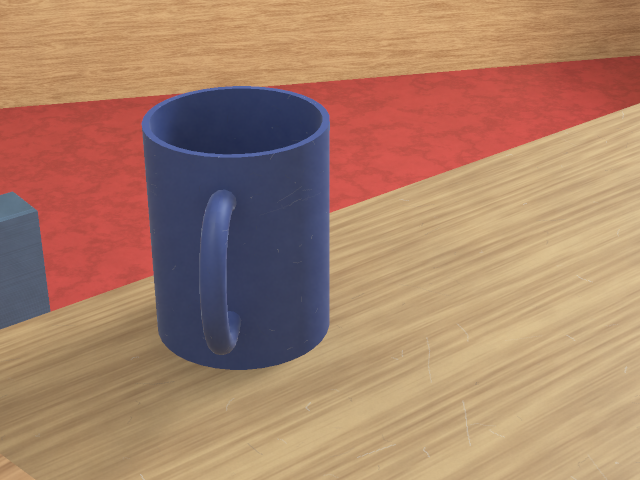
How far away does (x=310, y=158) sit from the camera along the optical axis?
464 millimetres

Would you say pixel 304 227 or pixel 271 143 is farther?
pixel 271 143

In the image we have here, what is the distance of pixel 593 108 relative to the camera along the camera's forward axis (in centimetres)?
281.9

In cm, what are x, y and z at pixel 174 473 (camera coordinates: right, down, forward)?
(-5.3, 8.6, 43.4)

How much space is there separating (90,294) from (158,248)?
1.607 m

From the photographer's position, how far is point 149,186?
47.9 centimetres

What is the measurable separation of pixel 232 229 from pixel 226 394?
0.068 meters

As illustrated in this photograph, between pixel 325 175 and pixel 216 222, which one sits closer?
pixel 216 222

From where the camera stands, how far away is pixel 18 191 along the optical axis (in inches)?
95.40

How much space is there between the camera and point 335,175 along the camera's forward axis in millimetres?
2488

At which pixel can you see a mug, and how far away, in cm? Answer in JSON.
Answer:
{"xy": [258, 214], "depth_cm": 46.0}

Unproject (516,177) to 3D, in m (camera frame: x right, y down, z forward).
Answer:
(0.110, -0.035, 0.660)

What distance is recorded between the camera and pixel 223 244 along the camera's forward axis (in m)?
0.434

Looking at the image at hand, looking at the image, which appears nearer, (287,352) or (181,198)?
(181,198)

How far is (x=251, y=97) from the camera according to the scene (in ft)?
1.686

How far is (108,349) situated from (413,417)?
13.6cm

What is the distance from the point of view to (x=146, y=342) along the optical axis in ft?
1.679

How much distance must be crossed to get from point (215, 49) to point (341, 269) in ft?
7.800
